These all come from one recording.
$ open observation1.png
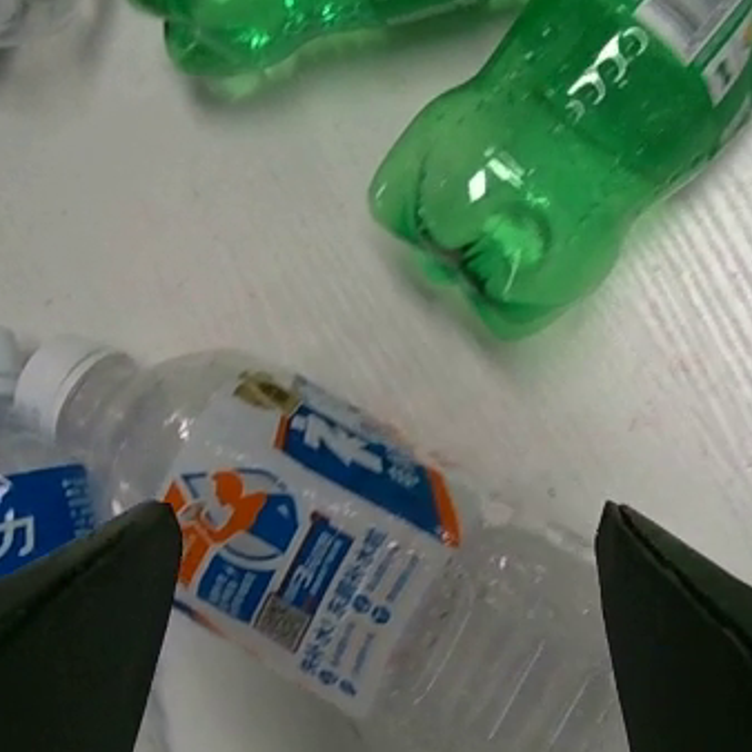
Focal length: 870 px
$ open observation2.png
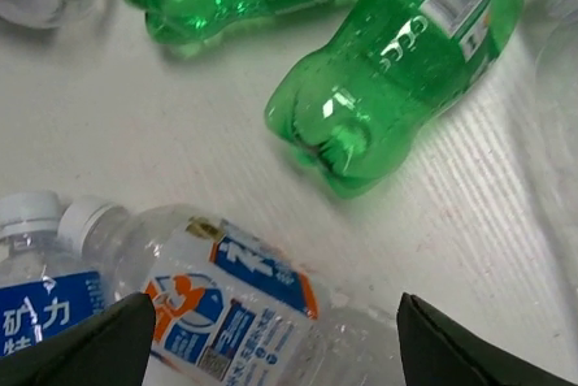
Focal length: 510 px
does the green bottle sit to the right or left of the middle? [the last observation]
right
